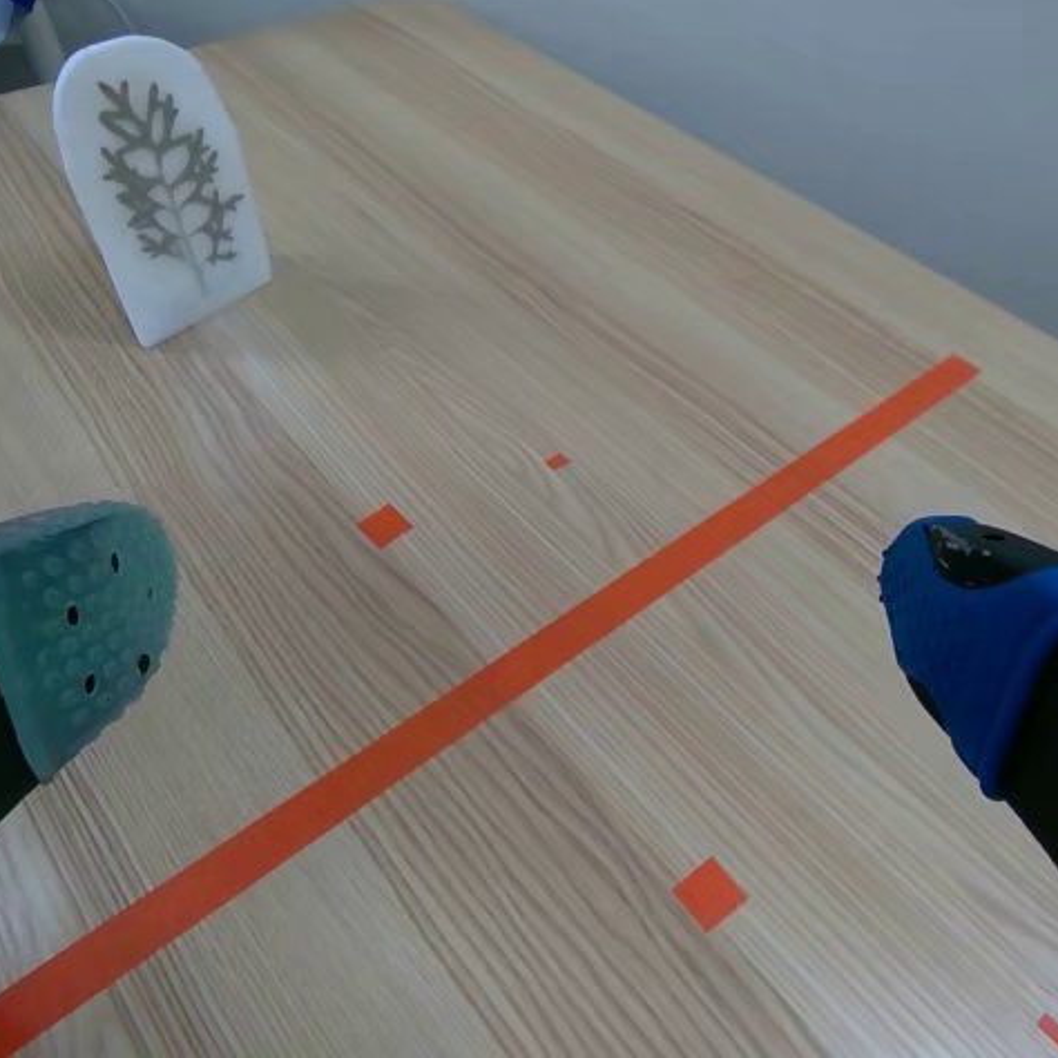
The width across the fern-leaf block works out to 9.0 cm.
The physical length of the fern-leaf block comes to roughly 14.2 cm.
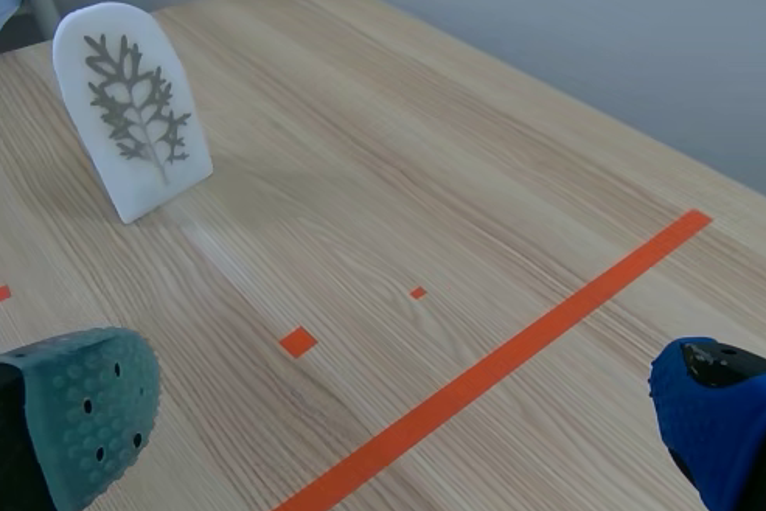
The width across the fern plaque works out to 8.9 cm.
The physical length of the fern plaque comes to roughly 14.3 cm.
